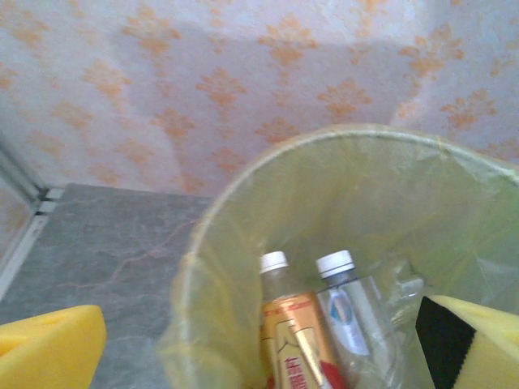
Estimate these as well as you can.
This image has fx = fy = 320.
Relative to the end effector, the white cap at <337, 262> falls on the right.
The wallpaper at <148, 95> lies ahead of the gripper tips, along the gripper axis, by 34 cm.
Looking down the gripper's axis, the fingertips are behind the white cap at <337, 262> by 17 cm.
In the camera picture, the jaws need to travel toward the wallpaper at <148, 95> by going up.
